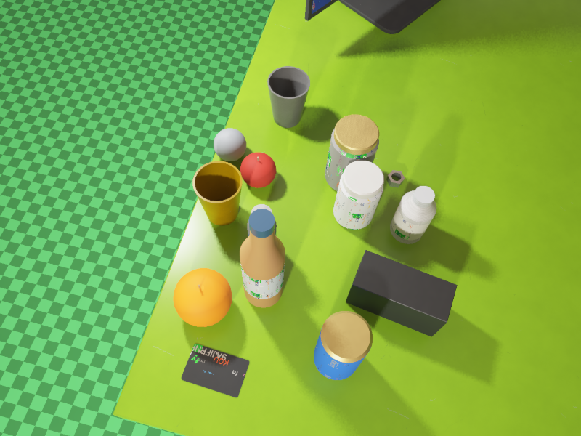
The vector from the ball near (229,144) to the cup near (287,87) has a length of 0.164 meters.
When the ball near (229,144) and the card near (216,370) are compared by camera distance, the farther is the ball.
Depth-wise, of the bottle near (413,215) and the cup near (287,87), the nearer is the bottle.
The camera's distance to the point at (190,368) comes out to 0.734 meters.
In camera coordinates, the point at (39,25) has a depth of 2.342 meters.
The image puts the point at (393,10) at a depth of 1.087 meters.
